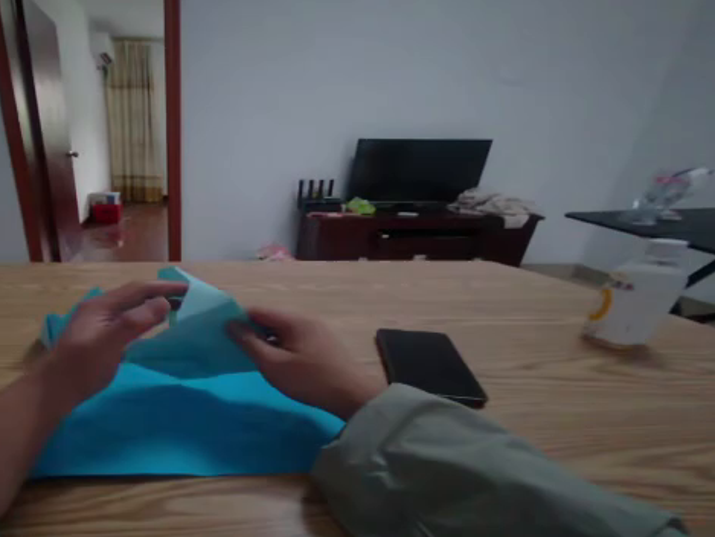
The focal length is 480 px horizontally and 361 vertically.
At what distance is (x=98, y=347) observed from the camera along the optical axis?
0.249m

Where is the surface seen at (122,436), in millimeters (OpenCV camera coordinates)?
(-171, 169, 314)

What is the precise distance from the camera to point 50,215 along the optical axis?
93.36 inches

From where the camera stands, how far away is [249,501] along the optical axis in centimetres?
28.2

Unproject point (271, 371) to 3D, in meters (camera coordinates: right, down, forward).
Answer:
(-0.057, 0.095, 0.330)

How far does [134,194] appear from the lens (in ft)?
17.478

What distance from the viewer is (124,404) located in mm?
353

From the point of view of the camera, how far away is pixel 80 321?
26.8cm

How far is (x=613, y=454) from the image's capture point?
0.423m

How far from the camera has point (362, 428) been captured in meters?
0.293

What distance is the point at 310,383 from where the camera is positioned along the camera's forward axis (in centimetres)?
32.9

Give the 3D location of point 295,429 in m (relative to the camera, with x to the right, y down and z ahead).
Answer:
(-0.044, 0.165, 0.360)
